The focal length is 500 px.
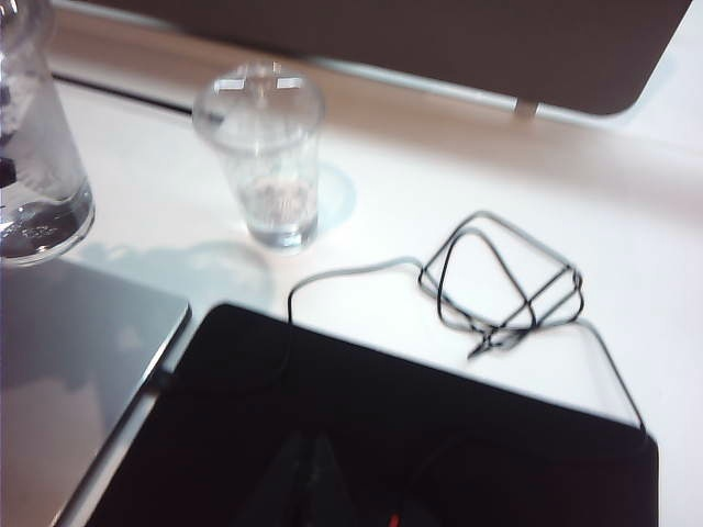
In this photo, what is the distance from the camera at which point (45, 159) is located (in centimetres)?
20.2

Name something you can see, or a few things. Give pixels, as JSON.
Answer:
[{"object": "tangled cable", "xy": [505, 291]}]

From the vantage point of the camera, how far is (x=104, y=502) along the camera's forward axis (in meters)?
0.34

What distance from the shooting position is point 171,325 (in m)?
0.40

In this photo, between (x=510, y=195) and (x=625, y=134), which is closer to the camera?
(x=510, y=195)

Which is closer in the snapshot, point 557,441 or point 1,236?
point 1,236

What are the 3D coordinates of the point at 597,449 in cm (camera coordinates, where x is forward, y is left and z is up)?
(35.9, -17.1, -13.4)

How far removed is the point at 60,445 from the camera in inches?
13.64

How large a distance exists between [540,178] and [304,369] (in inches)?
12.23

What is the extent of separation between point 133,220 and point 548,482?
1.383ft

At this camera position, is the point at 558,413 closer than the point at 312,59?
Yes

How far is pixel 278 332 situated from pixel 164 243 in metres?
0.15

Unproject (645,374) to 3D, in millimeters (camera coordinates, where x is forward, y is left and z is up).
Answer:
(394, -226, -89)

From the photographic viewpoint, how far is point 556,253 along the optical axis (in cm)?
46.1

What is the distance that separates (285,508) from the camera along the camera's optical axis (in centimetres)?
7.8

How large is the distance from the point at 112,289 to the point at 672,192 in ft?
1.75

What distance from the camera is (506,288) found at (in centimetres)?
44.0

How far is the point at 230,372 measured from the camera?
1.286 feet
